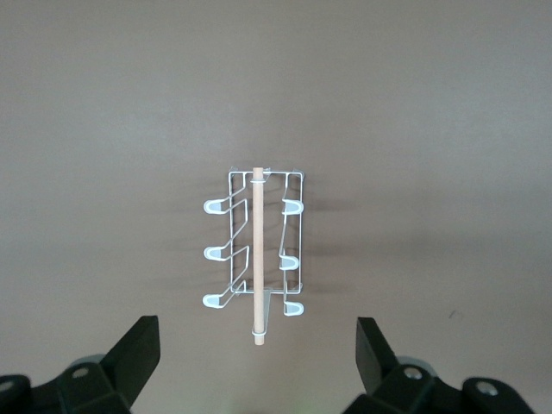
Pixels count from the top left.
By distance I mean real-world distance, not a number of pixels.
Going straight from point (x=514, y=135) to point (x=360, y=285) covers 38.2 centimetres.
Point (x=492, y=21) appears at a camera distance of 55.6 centimetres.
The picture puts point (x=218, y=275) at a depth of 64.0 centimetres.
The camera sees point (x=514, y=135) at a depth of 58.5 centimetres.
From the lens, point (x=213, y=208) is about 46.5 centimetres away.
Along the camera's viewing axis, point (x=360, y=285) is 63.6 centimetres out.
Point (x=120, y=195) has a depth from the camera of 62.0 centimetres.
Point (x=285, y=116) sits 59.0 centimetres from the camera.
